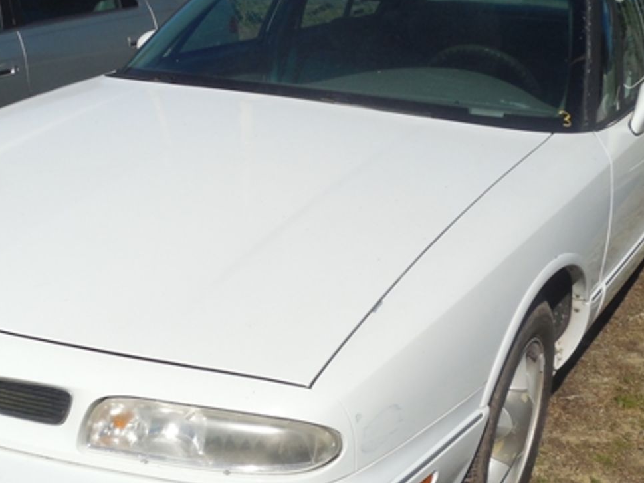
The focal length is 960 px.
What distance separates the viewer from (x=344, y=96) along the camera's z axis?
324cm

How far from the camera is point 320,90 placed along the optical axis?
3290 mm

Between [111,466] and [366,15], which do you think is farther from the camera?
[366,15]

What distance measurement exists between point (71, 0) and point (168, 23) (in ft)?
5.67

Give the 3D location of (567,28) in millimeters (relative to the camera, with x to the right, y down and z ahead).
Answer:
(806, -698, 3256)

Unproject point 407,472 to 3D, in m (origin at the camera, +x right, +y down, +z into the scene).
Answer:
(0.18, 0.48, 2.00)

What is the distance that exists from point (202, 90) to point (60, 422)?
1702 mm

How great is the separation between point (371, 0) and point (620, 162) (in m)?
1.05

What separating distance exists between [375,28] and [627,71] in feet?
2.97

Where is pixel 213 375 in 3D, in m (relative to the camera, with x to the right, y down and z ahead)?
(-0.21, 0.26, 1.86)

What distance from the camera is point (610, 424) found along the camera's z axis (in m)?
3.56

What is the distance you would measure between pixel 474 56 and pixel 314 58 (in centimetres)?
56

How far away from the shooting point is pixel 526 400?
9.01 ft

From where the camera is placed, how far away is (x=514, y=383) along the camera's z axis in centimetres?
268

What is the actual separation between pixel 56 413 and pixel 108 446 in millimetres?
140

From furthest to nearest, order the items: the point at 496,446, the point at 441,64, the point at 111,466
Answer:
the point at 441,64, the point at 496,446, the point at 111,466

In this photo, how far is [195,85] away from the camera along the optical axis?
135 inches

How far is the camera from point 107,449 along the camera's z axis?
1.89 meters

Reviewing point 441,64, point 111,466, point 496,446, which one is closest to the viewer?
point 111,466

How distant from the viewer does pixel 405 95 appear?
3237mm

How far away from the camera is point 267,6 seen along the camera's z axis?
3759mm

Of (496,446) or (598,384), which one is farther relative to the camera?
(598,384)
